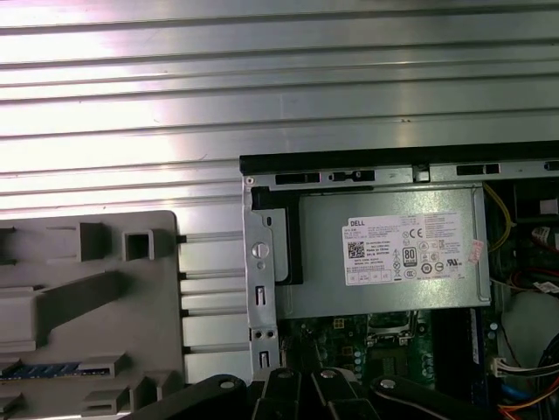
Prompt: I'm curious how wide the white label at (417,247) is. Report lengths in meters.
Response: 0.040 meters

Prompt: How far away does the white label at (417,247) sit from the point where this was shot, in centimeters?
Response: 21.9 centimeters

